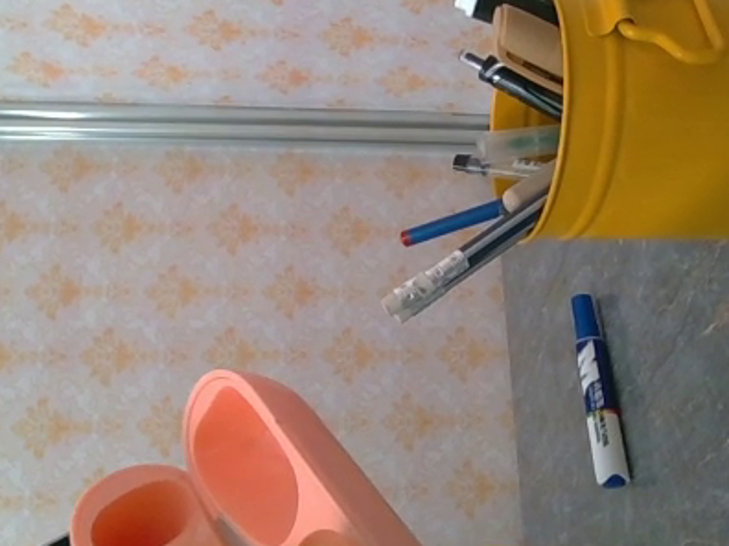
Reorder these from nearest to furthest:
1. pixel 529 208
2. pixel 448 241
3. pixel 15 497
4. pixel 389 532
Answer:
1. pixel 389 532
2. pixel 529 208
3. pixel 15 497
4. pixel 448 241

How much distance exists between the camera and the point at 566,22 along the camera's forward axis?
22.3 cm

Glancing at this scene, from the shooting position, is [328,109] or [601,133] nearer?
[601,133]

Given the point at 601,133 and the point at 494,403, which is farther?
the point at 494,403

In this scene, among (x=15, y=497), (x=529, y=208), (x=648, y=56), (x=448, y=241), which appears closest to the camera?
(x=648, y=56)

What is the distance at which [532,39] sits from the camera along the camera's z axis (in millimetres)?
223

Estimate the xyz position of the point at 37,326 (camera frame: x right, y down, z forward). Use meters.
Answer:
(-0.337, 0.056, 0.760)

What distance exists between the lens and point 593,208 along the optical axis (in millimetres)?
240

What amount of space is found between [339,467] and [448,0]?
62.0 cm

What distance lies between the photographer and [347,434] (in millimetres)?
745

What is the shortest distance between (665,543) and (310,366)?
1.472 ft

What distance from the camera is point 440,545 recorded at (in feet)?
2.343

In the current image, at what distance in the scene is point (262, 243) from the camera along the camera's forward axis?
805 millimetres

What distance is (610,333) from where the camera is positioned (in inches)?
18.09

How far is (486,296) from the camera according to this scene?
2.632 ft

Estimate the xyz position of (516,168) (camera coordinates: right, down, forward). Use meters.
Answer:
(0.063, -0.043, 0.297)

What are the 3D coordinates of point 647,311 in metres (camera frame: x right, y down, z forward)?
(0.163, 0.022, 0.406)

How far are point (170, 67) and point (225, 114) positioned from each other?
0.086 meters

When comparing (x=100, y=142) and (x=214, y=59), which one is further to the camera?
(x=100, y=142)

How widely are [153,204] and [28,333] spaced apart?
0.186 meters

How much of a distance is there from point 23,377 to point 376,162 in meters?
0.442

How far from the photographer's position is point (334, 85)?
0.786 m

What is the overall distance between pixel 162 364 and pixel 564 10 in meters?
0.621
